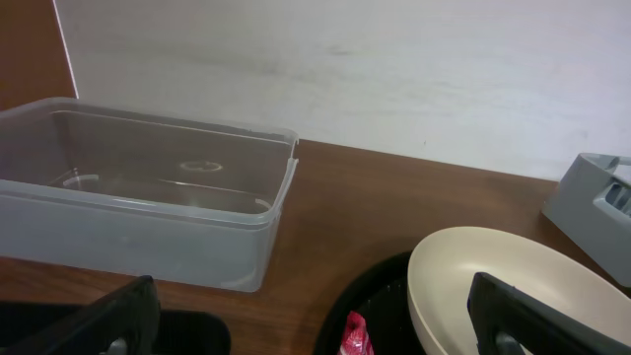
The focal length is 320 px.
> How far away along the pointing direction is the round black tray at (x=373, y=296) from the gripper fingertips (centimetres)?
15.5
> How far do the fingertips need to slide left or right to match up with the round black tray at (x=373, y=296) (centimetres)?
5.4 to the right
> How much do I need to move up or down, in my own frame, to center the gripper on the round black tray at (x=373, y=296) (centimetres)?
16.5 down
